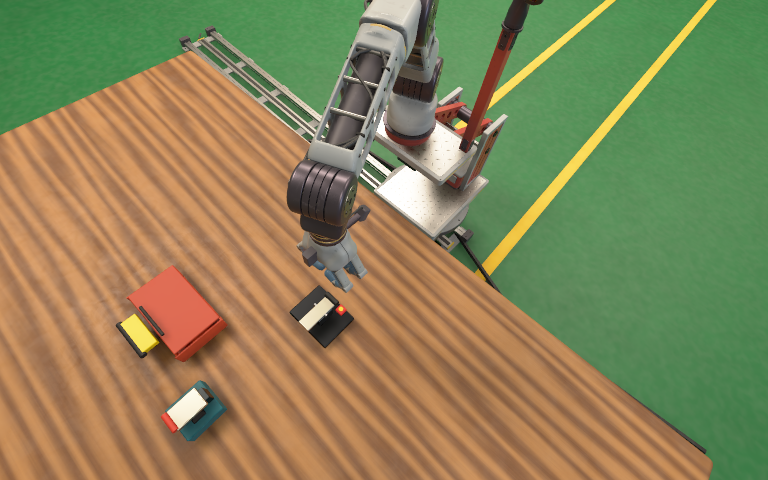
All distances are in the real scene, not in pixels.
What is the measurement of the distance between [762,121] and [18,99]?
5.429m

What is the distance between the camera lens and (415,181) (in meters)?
1.853

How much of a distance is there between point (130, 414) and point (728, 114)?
4.131 meters

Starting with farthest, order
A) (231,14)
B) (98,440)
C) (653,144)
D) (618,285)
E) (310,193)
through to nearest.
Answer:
(231,14) → (653,144) → (618,285) → (98,440) → (310,193)

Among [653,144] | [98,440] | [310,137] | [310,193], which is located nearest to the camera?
[310,193]

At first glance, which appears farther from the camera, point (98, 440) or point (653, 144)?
point (653, 144)

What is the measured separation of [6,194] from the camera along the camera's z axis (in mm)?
1064

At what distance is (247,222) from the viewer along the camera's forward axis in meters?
1.081

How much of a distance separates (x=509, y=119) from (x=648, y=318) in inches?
61.31

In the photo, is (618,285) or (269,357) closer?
(269,357)

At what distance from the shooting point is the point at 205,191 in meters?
1.125

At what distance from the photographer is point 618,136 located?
2568 millimetres

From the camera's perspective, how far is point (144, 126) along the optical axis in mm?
1240

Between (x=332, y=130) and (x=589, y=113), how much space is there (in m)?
2.858

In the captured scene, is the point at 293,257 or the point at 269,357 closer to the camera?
the point at 269,357

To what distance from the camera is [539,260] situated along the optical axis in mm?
1999

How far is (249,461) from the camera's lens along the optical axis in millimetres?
782

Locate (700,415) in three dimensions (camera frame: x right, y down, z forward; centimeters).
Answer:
(149.3, 82.8, 165.1)

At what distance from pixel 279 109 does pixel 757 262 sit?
10.362 ft

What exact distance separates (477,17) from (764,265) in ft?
9.342

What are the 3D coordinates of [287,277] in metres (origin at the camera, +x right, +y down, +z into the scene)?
(-0.276, 0.107, 1.003)

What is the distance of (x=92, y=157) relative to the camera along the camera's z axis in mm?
1157

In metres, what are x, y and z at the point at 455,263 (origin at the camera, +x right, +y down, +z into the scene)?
(0.218, 0.072, 1.067)
